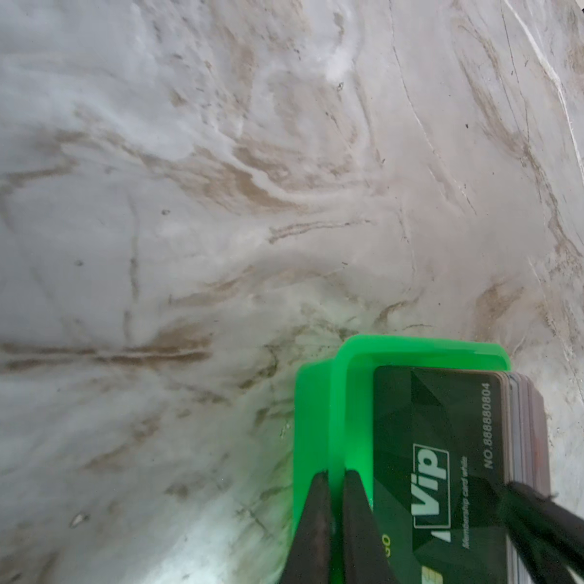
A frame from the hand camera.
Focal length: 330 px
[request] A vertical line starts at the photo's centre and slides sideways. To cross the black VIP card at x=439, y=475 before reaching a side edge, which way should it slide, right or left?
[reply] right
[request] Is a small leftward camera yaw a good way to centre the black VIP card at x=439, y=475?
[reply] no
